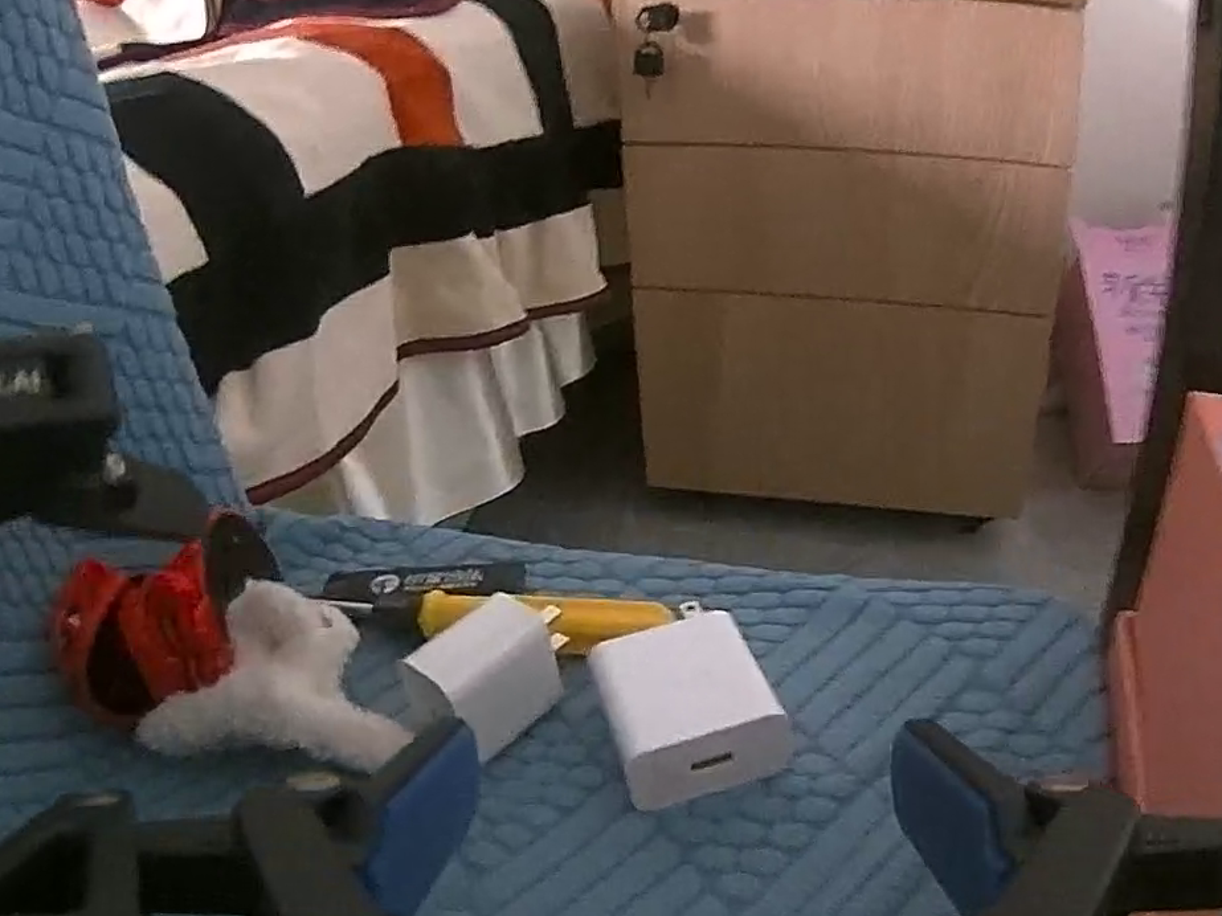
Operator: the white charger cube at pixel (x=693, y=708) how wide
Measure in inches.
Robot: Around 2.0 in.
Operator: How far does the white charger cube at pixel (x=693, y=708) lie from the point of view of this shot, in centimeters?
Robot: Around 30.2 cm.
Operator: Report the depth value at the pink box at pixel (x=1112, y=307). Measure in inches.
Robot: Around 42.0 in.
